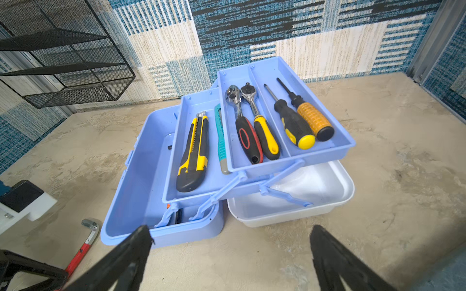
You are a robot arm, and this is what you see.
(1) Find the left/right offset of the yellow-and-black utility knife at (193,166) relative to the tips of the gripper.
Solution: 4.7 centimeters to the left.
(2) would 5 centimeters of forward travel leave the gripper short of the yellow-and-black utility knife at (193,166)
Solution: Yes.
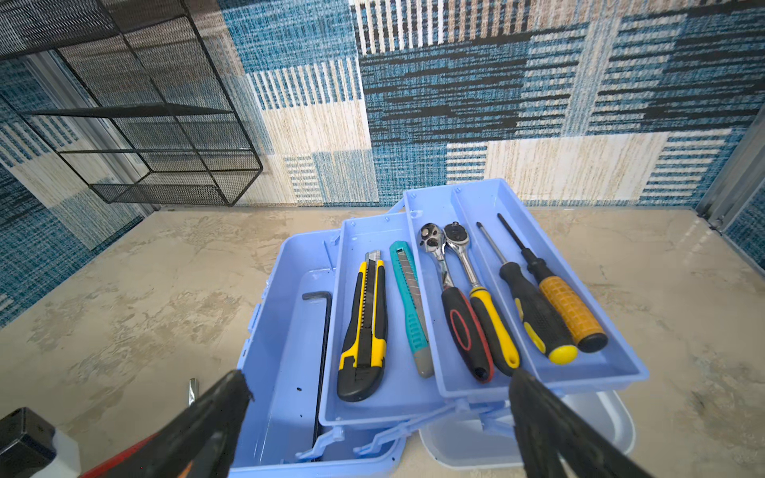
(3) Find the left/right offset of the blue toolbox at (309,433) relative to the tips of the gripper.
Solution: 6.8 centimeters to the left.
